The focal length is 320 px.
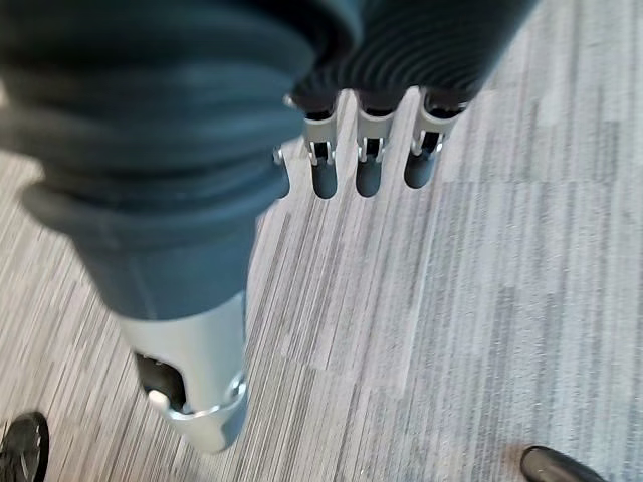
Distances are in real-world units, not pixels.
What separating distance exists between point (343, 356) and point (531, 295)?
37.5 centimetres

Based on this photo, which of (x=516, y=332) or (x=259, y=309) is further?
(x=259, y=309)

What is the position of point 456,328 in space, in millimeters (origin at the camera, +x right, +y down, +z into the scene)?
(283, 137, 601)

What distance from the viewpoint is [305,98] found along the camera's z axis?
0.075 meters

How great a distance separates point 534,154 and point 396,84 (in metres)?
0.728

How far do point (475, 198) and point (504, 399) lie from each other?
0.379 meters

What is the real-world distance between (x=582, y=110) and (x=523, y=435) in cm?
60.4

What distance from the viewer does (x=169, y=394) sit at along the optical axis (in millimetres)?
72

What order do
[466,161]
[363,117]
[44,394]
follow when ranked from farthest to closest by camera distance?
[44,394] → [466,161] → [363,117]

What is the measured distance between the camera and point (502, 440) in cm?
52.3

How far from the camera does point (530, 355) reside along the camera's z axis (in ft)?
1.765

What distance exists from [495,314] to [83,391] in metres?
1.325

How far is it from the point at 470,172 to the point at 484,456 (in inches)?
21.03

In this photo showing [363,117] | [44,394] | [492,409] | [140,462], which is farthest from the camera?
[44,394]

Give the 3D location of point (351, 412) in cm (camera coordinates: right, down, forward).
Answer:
(9.0, 31.9, 65.0)

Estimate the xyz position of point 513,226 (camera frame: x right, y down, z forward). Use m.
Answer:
(0.394, -0.058, 0.605)

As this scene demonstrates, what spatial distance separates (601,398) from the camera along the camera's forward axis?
1.577 ft

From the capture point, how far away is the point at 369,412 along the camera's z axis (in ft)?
2.077

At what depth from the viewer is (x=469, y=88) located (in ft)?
0.216

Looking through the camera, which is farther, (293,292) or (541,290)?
(293,292)

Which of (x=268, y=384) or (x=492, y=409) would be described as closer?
(x=492, y=409)

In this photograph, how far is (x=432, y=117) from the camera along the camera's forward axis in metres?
0.111

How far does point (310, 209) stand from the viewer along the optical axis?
0.858 metres
